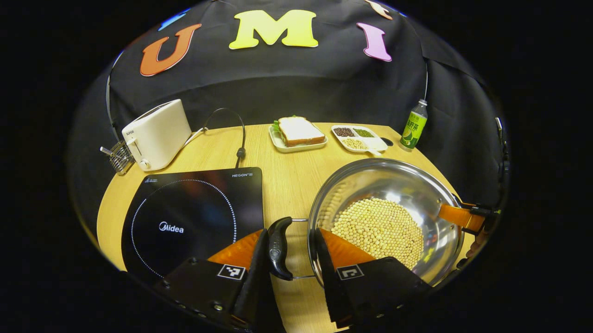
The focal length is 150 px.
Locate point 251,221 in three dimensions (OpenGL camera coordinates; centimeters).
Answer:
(-5.1, -7.0, -15.8)

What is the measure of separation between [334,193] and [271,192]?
0.362ft

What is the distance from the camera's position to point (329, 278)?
0.061 metres

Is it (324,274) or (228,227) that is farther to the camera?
(228,227)

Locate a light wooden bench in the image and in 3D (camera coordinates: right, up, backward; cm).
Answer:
(292, 185), at (-0.5, -3.4, -25.9)

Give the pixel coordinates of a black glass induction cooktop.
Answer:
(194, 217)

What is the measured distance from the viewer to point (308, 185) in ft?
0.858

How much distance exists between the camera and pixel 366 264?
0.204 feet

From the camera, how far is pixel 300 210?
218 mm

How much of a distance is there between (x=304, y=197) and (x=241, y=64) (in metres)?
0.538

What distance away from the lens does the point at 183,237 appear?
0.120m

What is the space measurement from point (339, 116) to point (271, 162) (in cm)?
44.7

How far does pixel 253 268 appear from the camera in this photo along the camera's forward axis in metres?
0.070

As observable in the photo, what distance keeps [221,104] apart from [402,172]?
58.9cm

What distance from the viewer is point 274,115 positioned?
539mm

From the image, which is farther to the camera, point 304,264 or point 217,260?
point 304,264

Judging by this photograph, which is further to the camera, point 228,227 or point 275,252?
point 228,227

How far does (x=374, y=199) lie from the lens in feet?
0.714

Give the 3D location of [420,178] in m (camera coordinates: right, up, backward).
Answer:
(0.212, -0.019, -0.182)
